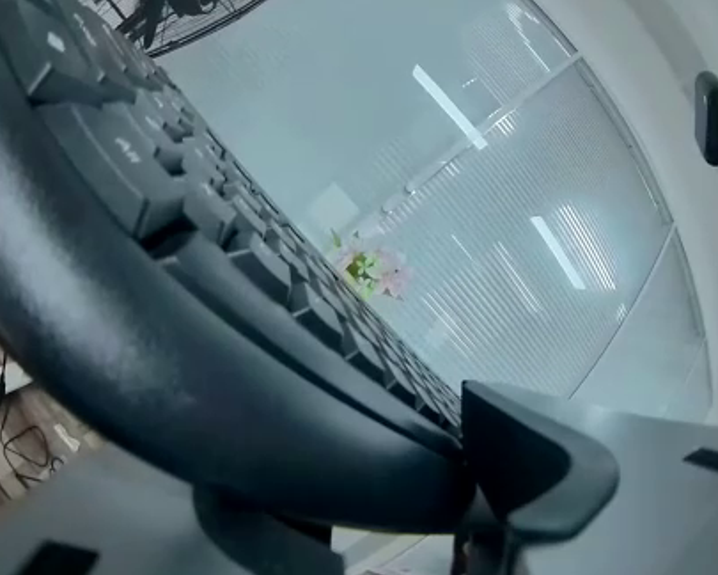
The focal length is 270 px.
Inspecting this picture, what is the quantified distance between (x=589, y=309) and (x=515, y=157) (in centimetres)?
67.5

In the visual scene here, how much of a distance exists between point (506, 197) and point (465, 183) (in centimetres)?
15.6

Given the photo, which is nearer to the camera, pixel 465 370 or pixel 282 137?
pixel 282 137

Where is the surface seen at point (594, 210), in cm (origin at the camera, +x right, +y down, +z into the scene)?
(93.3, -29.1, 79.2)

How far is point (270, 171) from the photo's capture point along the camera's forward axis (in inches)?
28.27

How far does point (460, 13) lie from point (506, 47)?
22.7cm

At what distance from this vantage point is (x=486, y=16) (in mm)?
669

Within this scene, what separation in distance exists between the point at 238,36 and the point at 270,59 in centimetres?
16.3

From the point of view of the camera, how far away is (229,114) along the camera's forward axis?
0.68 metres

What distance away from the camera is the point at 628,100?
0.72 m

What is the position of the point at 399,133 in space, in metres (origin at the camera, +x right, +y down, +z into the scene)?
(0.114, -0.465, 0.724)

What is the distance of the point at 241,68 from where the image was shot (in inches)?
26.05

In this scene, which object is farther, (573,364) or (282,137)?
(573,364)

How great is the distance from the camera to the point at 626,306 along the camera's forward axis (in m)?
0.85

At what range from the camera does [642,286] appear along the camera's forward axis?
0.85 meters

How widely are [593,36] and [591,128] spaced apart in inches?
23.12

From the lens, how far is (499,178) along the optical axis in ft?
2.48

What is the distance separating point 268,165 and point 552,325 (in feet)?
3.57

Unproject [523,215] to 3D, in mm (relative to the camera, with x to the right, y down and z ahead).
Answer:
(553, -236, 774)

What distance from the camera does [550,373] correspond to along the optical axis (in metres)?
0.85
